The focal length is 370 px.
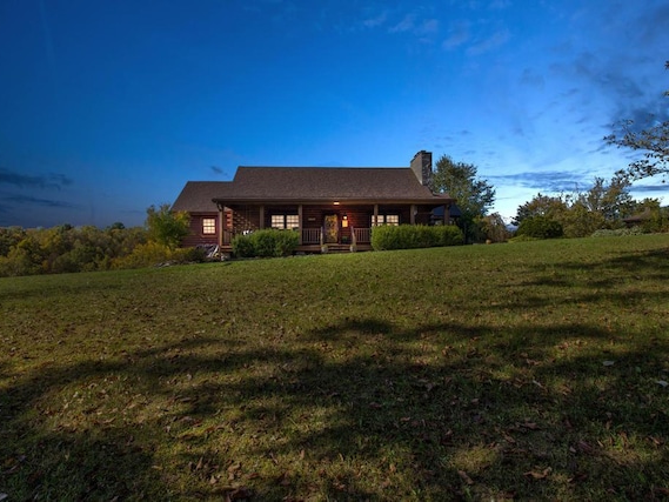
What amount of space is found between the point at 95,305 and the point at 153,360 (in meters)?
4.67

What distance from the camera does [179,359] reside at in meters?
5.00

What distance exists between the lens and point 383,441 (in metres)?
3.05

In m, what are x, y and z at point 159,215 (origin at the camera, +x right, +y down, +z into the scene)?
(-10.70, -2.16, 23.06)

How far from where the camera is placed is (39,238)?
3710cm

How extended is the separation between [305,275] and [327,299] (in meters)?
3.15

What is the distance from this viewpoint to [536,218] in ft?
83.7

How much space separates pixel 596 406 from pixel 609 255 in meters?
9.45

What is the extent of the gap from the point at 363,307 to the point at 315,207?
58.6 ft

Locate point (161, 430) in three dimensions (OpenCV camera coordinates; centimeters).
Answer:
(-156, 162, 340)

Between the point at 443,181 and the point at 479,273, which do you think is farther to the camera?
the point at 443,181

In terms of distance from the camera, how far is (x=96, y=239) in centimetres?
3970

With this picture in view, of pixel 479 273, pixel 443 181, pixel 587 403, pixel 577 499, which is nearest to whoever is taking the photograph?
pixel 577 499

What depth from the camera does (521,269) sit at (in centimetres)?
954

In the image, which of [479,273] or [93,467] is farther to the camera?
[479,273]

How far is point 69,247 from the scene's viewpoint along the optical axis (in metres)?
38.2

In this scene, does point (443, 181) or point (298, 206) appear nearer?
point (298, 206)

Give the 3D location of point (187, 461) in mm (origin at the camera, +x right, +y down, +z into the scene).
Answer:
(-1147, 1643, 2945)

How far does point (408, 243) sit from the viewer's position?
19.6 metres

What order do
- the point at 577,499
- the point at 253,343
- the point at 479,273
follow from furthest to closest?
the point at 479,273
the point at 253,343
the point at 577,499

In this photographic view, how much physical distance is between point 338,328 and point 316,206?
18.9m

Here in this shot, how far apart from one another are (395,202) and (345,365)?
18.8m

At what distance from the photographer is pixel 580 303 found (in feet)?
20.5
